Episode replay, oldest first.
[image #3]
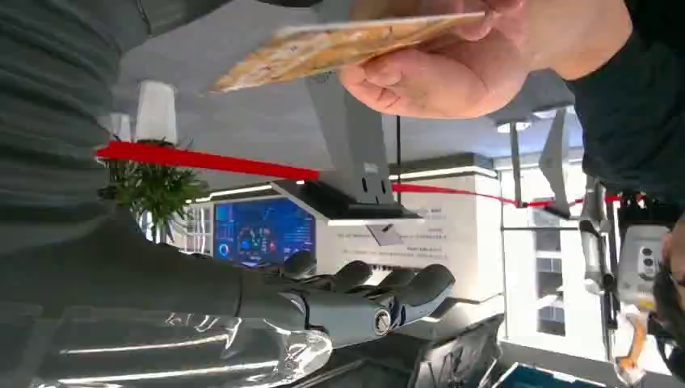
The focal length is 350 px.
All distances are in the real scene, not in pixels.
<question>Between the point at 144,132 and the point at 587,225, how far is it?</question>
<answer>9.2 ft</answer>
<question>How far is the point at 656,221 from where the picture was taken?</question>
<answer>4.6 ft</answer>
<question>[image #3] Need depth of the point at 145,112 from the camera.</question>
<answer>8.3 ft</answer>
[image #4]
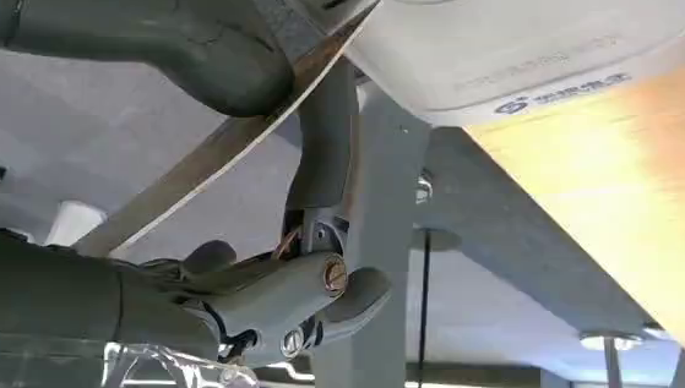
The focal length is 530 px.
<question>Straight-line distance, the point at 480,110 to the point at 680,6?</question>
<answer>0.2 ft</answer>
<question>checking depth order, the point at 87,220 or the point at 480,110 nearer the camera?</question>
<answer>The point at 480,110</answer>
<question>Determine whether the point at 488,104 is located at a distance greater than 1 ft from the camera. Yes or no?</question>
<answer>No</answer>
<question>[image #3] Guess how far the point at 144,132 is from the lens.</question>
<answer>8.2 ft</answer>
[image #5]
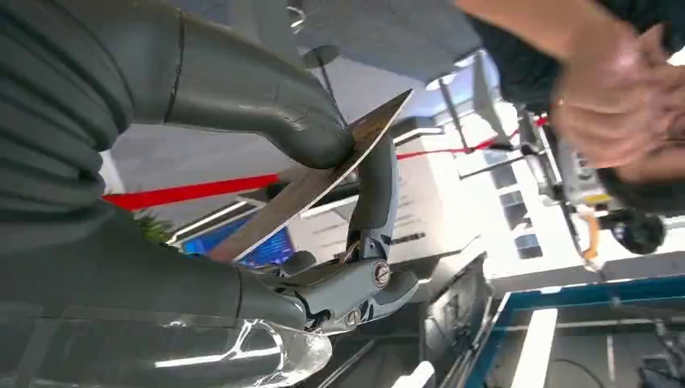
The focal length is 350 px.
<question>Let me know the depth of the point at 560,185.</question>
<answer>5.9 ft</answer>
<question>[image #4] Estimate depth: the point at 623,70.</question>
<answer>0.5 ft</answer>
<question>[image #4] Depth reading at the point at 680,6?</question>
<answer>0.4 ft</answer>
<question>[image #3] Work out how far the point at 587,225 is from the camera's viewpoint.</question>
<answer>5.6 ft</answer>
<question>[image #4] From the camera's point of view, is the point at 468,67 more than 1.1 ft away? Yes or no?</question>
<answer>No</answer>
